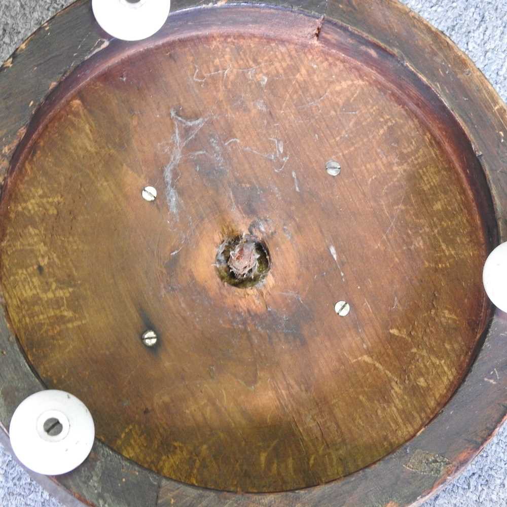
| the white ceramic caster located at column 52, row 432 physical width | 39 mm. |
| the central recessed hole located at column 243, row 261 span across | 27 mm. |
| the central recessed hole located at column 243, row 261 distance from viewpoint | 585 mm. |
